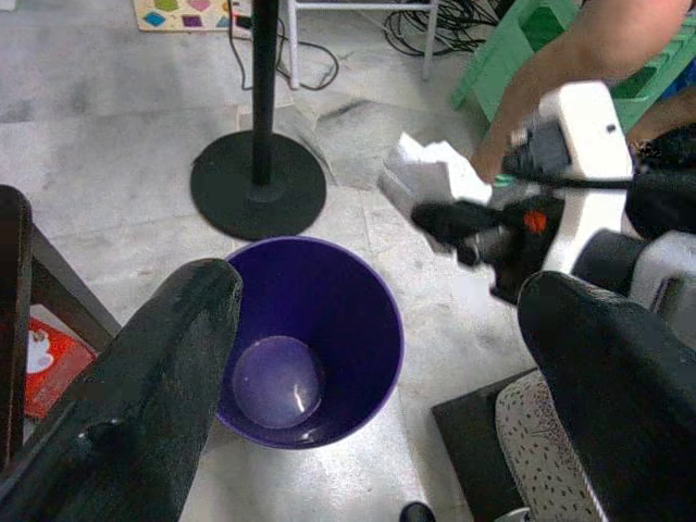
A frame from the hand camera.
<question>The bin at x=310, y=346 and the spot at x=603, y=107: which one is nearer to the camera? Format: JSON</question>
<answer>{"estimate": "spot at x=603, y=107"}</answer>
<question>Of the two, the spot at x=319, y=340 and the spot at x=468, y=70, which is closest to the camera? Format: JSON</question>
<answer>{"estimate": "spot at x=319, y=340"}</answer>
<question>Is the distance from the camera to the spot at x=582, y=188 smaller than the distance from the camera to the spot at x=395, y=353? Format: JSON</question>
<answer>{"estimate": true}</answer>
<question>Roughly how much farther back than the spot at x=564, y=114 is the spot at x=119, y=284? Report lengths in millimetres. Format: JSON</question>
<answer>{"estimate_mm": 628}</answer>
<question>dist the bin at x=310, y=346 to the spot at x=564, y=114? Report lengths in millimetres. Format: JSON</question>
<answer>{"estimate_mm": 693}</answer>
